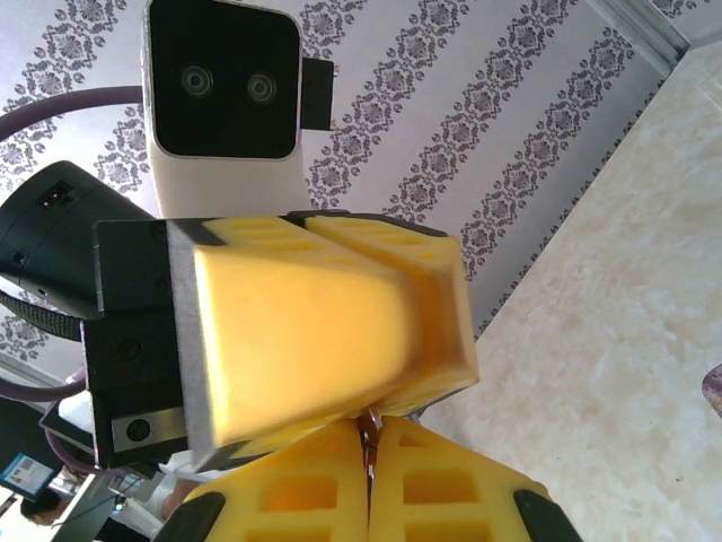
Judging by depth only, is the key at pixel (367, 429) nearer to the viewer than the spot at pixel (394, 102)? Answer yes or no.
Yes
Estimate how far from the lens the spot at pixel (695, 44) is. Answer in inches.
26.3 in or so.
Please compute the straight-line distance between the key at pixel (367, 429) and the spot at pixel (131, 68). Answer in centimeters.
73.0 cm
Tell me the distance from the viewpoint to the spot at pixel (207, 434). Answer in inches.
It's roughly 2.9 in from the lens.
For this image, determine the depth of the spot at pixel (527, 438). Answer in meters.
That's 0.508 m.
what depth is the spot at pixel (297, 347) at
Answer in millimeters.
About 68 mm.
